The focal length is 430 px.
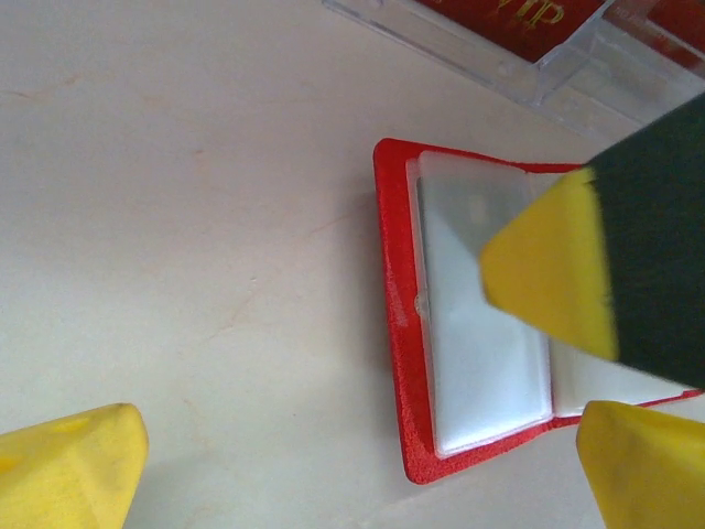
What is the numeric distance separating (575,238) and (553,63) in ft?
0.511

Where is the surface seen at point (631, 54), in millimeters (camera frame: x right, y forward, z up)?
(130, 200, 97)

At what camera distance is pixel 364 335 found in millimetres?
150

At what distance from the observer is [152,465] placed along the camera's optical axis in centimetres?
12.4

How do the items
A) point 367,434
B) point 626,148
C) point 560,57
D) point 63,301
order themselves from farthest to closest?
point 560,57, point 367,434, point 63,301, point 626,148

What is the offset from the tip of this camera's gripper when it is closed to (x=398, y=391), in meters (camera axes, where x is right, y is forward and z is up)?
(0.012, 0.036, -0.003)

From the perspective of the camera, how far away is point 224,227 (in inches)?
5.50

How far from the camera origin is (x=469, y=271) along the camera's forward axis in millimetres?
147

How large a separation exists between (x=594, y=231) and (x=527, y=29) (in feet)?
0.466

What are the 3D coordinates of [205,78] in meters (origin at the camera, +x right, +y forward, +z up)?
(-0.050, 0.145, 0.062)

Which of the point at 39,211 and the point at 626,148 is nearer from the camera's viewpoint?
the point at 626,148

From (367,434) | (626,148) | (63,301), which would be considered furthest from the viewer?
(367,434)

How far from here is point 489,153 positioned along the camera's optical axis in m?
0.177

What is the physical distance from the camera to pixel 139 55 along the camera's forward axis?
0.139 meters

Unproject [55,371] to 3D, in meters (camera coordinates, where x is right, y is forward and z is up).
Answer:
(-0.083, 0.120, -0.030)

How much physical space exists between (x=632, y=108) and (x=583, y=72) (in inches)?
1.28

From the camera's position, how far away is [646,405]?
18.5 centimetres

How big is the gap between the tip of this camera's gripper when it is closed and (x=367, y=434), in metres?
0.057

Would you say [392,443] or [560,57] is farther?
[560,57]

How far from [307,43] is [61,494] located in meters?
0.151

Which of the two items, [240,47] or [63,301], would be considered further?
[240,47]

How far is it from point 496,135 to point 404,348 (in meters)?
0.103

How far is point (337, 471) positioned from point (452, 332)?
0.059 meters

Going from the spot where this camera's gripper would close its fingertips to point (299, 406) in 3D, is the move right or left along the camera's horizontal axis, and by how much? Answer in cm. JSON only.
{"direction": "left", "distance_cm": 1.9}

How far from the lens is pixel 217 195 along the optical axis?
0.141m

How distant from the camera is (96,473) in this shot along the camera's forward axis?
7.9 centimetres

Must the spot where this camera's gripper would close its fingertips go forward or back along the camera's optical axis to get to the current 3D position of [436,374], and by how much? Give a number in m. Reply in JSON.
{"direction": "forward", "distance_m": 0.040}
